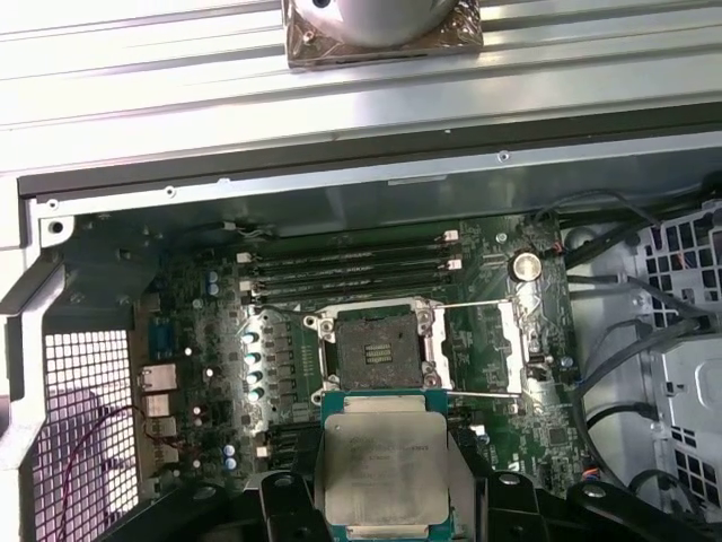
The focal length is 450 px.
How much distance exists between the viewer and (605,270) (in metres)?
0.34

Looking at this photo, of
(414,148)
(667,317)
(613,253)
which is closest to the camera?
(414,148)

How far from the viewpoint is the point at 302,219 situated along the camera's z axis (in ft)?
1.01

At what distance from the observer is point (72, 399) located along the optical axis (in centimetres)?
23.4

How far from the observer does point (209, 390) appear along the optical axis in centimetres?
32.5

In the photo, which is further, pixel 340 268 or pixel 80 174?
pixel 340 268

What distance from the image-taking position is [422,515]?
0.505 ft

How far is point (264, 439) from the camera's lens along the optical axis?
0.30 metres

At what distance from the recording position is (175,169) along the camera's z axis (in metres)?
0.18

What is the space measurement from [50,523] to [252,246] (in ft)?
0.64

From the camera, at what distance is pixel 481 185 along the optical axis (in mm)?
248

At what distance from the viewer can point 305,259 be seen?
330 millimetres

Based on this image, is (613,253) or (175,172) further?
(613,253)

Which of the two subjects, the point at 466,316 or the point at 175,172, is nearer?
the point at 175,172

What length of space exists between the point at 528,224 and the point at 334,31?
21.1 centimetres

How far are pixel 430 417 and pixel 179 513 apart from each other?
0.295 ft

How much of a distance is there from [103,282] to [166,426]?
4.82 inches

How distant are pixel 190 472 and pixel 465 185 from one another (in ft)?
0.89

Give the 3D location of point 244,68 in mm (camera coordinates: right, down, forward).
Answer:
(-94, -172, 368)

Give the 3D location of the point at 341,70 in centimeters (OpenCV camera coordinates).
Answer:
(-1.4, -16.9, 36.7)

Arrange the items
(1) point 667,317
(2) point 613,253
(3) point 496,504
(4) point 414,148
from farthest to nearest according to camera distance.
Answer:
(2) point 613,253 > (1) point 667,317 > (4) point 414,148 > (3) point 496,504

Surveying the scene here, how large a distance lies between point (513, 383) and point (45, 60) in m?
0.45

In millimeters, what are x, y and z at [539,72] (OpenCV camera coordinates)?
(147, -165, 360)
